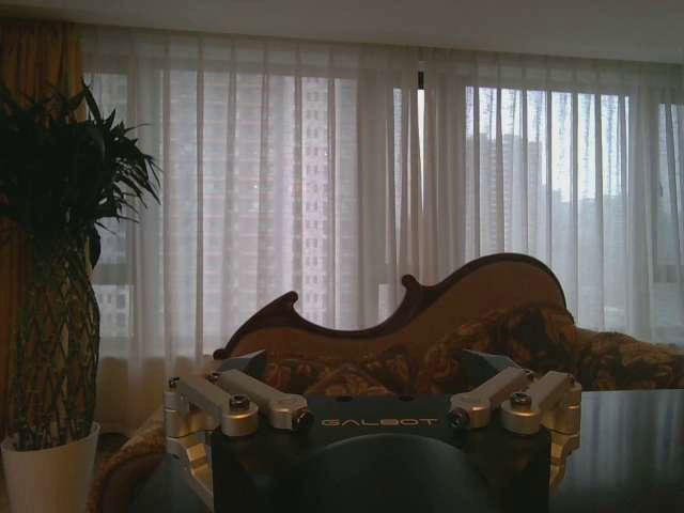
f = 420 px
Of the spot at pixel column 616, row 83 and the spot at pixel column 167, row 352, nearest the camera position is the spot at pixel column 167, row 352.
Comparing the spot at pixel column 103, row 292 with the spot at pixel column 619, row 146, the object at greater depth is the spot at pixel column 619, row 146.
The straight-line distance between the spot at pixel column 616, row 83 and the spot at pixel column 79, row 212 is 3.32m.
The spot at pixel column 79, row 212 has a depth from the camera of 1.70m.
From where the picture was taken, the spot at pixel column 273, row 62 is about 2.54m away.
